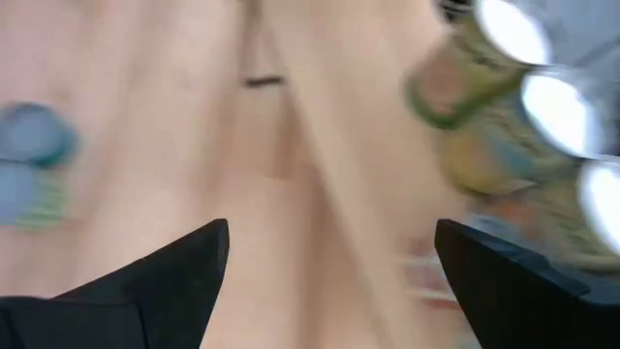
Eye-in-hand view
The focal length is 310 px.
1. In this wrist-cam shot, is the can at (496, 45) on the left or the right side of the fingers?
That's right.
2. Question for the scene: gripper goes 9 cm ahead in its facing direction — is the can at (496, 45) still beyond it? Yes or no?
yes
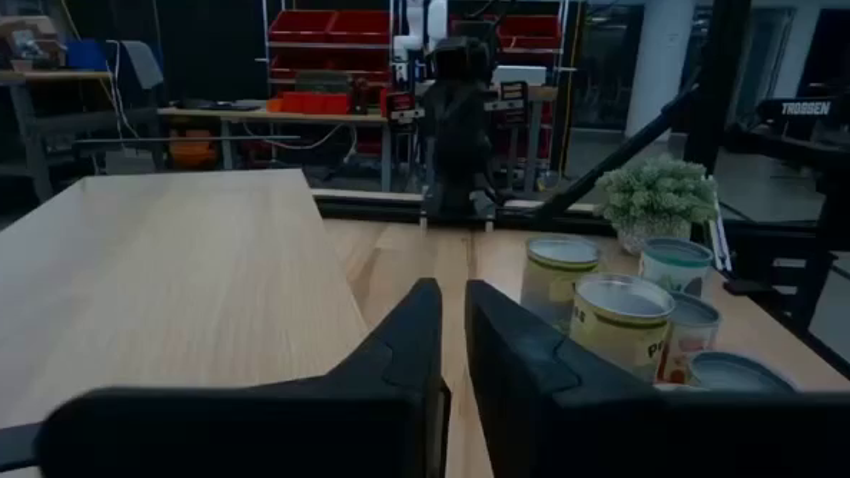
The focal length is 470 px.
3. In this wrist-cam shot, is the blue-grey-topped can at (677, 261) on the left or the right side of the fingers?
That's right.
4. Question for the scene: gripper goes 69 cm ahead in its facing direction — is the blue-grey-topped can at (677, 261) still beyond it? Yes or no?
no
